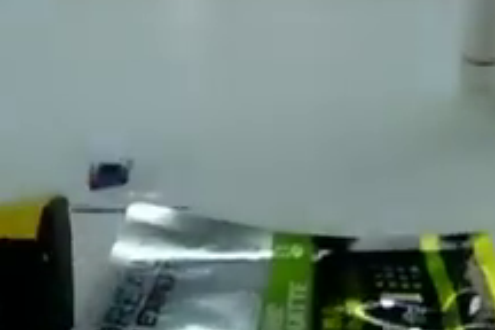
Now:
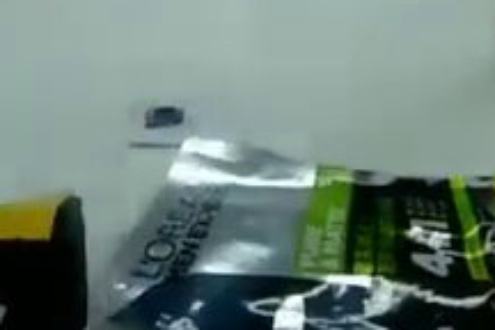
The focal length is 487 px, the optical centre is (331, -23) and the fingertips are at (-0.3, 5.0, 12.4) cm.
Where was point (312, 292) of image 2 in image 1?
out of view
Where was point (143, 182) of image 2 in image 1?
[87, 257]
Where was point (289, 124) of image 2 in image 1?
[246, 176]
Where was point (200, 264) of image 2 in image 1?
out of view
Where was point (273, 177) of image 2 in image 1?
[227, 248]
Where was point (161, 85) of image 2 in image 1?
[107, 135]
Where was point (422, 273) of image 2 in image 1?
out of view
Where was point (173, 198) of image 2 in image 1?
[119, 277]
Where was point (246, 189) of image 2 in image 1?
[198, 263]
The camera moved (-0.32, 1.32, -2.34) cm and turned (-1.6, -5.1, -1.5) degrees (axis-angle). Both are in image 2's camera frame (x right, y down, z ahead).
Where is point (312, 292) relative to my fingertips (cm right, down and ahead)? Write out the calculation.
In image 1: out of view, so can't triangulate
Depth by eye ≈ 12.5 cm
Right of the camera ≈ -0.6 cm
Down from the camera ≈ 9.5 cm
Offset = (right, down, depth) − fingertips = (-0.6, 9.5, 12.5) − (-0.3, 5.0, 12.4) = (-0.3, 4.5, 0.1) cm
Between the fingers? no
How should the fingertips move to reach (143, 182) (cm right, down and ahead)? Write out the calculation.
In image 1: (87, 257)
Lens distortion: too large to triangulate
Depth by eye ≈ 17.4 cm
Right of the camera ≈ -7.6 cm
Down from the camera ≈ 8.3 cm
Offset = (right, down, depth) − fingertips = (-7.6, 8.3, 17.4) − (-0.3, 5.0, 12.4) = (-7.3, 3.3, 5.0) cm
Between the fingers? no
